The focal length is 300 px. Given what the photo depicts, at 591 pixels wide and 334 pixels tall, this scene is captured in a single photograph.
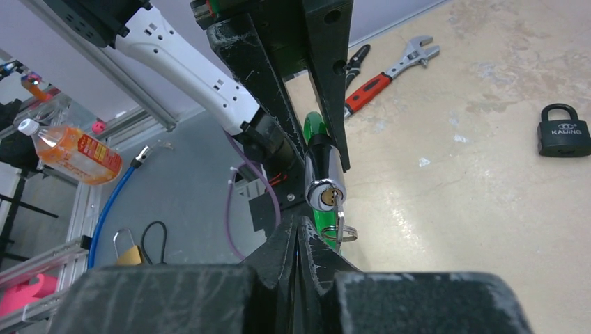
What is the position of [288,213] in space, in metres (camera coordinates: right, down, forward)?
(-0.022, 0.074, 0.522)

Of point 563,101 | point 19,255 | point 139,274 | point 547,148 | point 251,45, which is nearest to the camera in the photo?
point 139,274

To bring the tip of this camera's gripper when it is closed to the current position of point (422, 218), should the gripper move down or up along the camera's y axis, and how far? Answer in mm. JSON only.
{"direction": "down", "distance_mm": 44}

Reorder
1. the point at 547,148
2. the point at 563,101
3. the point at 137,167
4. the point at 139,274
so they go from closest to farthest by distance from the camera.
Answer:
the point at 139,274 → the point at 547,148 → the point at 563,101 → the point at 137,167

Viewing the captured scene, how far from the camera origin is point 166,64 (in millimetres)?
396

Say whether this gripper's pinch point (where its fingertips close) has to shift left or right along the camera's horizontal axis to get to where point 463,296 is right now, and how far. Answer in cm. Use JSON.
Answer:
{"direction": "right", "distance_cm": 1.9}

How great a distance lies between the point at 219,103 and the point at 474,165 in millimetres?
390

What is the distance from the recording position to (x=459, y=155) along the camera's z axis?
0.47m

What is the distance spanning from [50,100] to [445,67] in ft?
4.68

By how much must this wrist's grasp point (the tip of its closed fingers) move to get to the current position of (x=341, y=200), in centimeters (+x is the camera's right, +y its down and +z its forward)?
(2.3, -1.1, 0.9)

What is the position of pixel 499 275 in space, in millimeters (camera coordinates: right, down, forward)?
(251, 132, 379)

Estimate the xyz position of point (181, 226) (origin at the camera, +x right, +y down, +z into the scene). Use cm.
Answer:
(-23.5, 10.9, 59.3)

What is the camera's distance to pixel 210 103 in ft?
1.40

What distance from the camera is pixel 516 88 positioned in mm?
495

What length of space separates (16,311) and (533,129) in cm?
100.5

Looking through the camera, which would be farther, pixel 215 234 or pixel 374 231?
pixel 215 234

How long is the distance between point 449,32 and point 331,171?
0.60 metres

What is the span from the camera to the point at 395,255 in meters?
0.43

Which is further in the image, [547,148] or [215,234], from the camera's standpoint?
[215,234]

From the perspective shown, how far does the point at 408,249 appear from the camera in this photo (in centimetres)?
43.2

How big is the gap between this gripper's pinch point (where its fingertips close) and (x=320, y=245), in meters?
0.05

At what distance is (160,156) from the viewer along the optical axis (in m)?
0.72

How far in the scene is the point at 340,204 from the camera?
0.508 ft

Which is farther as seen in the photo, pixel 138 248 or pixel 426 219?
pixel 138 248

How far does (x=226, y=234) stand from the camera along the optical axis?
0.55 meters

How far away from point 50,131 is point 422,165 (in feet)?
2.44

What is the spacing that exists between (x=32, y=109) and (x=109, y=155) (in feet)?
2.72
